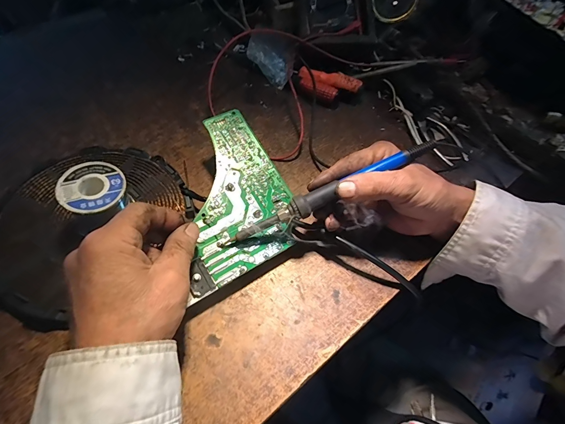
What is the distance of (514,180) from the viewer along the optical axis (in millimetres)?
419

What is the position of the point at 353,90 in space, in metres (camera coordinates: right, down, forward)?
(0.101, -0.172, 0.442)

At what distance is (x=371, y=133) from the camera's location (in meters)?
0.431

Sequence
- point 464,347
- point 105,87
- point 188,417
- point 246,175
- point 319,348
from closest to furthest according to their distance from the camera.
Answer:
point 188,417, point 319,348, point 246,175, point 105,87, point 464,347

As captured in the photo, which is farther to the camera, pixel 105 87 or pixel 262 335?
pixel 105 87

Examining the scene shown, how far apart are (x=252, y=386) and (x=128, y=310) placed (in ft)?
0.421

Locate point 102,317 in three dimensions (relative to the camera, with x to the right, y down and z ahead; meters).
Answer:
(-0.108, 0.063, 0.188)

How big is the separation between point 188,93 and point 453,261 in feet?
1.293

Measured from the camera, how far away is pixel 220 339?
27.6cm

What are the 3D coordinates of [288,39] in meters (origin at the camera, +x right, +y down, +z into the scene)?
(0.008, -0.231, 0.416)

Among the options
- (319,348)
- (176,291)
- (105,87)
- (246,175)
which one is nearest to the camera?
(176,291)

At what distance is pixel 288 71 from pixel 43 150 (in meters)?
0.314

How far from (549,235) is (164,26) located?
0.587 meters

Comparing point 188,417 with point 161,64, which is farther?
point 161,64

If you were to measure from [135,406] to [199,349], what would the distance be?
9.8cm

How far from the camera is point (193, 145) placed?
38.6 cm

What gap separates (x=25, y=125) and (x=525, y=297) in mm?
597

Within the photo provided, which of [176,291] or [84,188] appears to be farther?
[84,188]

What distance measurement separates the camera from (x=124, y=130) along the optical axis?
0.389 metres

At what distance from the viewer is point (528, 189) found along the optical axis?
0.416 meters

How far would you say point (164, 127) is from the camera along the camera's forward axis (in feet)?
1.305

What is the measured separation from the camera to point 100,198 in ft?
0.853

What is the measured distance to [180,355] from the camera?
0.265m
